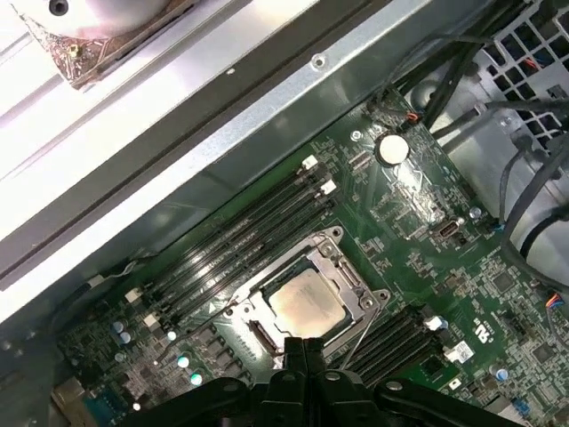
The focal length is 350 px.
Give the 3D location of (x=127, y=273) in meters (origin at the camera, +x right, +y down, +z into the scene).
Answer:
(-0.105, 0.038, 0.238)

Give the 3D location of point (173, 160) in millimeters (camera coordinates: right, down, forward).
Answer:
(-31, -16, 101)

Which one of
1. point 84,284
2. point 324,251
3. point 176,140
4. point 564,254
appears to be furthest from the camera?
point 564,254

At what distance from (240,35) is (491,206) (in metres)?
0.232

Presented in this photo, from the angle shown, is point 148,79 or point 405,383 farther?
point 148,79

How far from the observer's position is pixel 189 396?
4.01 inches

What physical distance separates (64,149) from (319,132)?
199mm

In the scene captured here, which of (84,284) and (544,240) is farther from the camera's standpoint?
(544,240)

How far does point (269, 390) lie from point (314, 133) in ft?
0.579

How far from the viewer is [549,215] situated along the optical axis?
259mm

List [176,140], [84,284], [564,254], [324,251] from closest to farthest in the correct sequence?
[176,140], [84,284], [324,251], [564,254]

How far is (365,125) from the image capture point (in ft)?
0.817

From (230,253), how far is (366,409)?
167 mm

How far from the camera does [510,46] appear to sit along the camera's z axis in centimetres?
22.3

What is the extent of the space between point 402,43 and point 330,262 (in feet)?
0.454

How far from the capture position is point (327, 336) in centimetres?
24.5

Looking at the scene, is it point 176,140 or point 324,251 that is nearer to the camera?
point 176,140

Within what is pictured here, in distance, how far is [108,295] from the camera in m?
0.250

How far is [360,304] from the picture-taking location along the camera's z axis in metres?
0.243

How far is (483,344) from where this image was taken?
249 mm

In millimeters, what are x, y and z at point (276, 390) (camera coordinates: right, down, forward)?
(-2, 51, 104)

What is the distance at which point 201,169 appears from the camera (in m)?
0.101

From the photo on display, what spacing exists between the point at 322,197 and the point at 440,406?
0.164 meters
